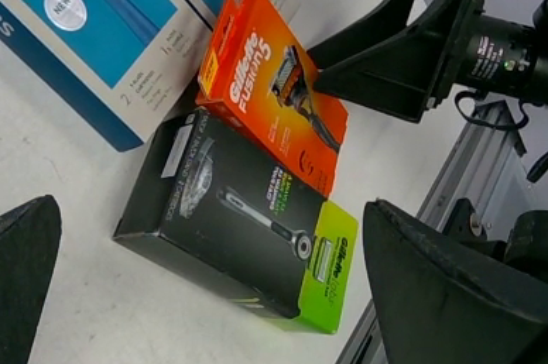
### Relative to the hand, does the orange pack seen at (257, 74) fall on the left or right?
right

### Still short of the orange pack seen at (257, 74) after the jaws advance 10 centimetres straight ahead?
yes

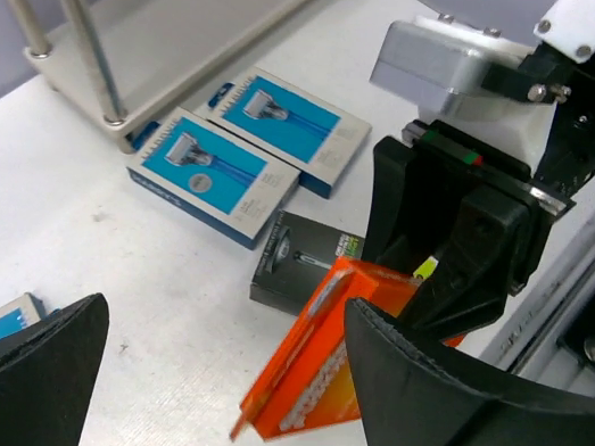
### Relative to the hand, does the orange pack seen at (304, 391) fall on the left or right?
right

